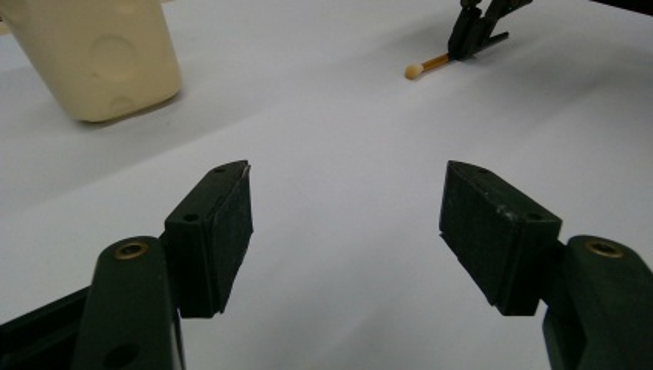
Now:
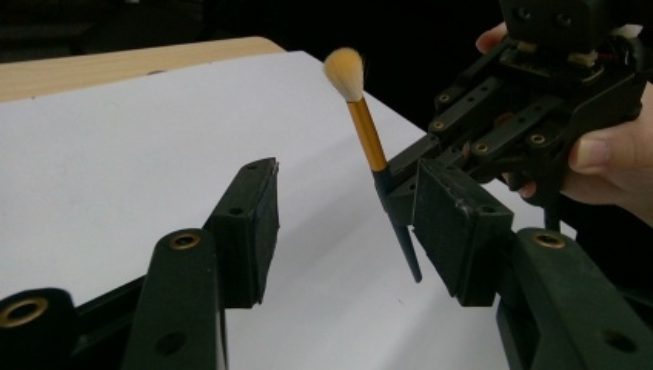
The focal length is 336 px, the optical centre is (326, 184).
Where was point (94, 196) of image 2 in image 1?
[269, 34]
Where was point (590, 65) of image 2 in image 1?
out of view
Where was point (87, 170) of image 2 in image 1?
[260, 23]
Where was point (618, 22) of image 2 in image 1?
out of view
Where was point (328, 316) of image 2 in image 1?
[471, 97]
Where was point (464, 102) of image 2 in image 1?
moved
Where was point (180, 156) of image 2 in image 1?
[325, 15]
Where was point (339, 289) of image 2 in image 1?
[478, 84]
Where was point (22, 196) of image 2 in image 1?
[225, 35]
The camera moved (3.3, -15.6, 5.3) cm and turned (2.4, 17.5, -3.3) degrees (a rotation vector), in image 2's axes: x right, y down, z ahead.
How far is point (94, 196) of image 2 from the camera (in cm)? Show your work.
Match in image 1: (269, 34)
Lens distortion: small
Corrected for the turn = (269, 34) rotated by (-2.4, -17.5, 3.3) degrees = (166, 30)
Shift in y = 30 − 196 = -166 px
Pixels from centre = 30 − 184 = -154 px
Depth = (focal length × move down − pixels from centre × move ahead) / shift = (336 × (-15.6) − (-154) × 5.3) / (-166) = (-5241.6 − (-816.2)) / (-166) = -4425.4 / (-166) = 26.7 cm
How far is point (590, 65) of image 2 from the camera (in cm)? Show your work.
Match in image 1: out of view, so can't triangulate
Depth by eye ≈ 15.0 cm
